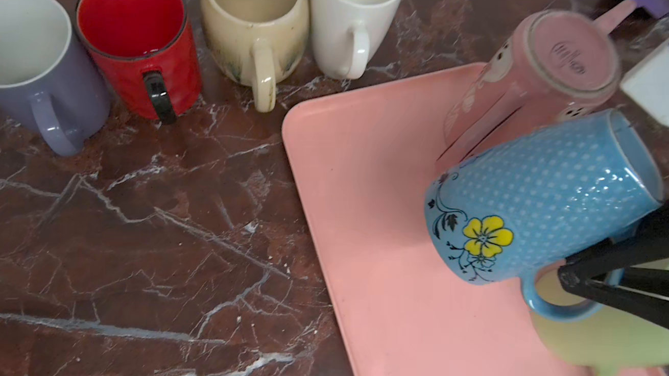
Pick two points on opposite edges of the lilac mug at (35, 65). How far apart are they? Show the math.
Actual size ≈ 8.2 cm
Edges: (0, 107), (71, 23)
Size in the image = √((71 - 0)² + (107 - 23)²) = 110 px
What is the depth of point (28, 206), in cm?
31.4
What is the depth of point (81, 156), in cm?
33.2
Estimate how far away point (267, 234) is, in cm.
32.6
